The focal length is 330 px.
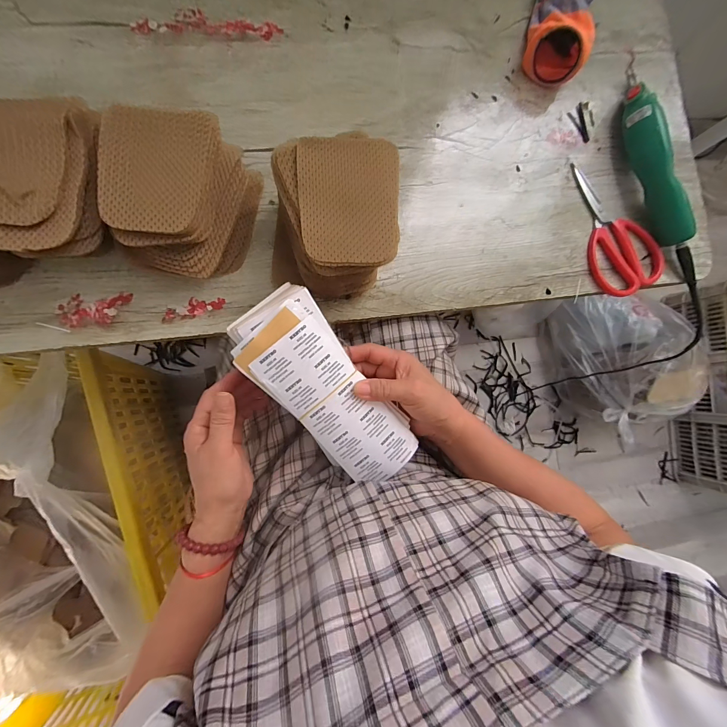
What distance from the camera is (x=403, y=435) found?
0.348 metres

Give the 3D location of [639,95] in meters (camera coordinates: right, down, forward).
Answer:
(0.364, -0.354, 0.439)

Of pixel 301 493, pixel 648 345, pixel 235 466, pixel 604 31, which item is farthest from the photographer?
pixel 648 345

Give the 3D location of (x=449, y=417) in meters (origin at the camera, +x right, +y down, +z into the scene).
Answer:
(0.089, 0.055, 0.341)

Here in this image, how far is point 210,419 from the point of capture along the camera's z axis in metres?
0.308

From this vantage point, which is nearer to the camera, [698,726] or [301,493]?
[698,726]

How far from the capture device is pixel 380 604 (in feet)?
0.665

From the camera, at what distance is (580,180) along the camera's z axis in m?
0.452

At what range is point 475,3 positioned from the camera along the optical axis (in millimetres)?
452

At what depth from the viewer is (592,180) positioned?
1.501ft

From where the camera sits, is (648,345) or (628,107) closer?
(628,107)

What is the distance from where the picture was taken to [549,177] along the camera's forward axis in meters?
0.450

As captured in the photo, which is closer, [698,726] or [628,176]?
[698,726]

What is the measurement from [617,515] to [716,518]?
31.6cm

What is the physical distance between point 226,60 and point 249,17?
0.064 meters

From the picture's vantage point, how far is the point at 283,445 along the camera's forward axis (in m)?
0.378

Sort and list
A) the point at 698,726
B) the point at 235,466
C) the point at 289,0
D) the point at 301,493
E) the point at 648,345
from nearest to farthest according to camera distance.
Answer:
the point at 698,726 → the point at 235,466 → the point at 301,493 → the point at 289,0 → the point at 648,345

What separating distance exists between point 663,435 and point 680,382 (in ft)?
1.208

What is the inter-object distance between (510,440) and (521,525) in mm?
780

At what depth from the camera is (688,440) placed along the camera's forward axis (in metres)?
0.989

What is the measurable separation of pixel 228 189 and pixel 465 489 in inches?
14.42

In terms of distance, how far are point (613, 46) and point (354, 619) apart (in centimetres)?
76.4

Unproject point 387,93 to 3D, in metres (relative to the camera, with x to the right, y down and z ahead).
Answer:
(0.031, -0.343, 0.423)
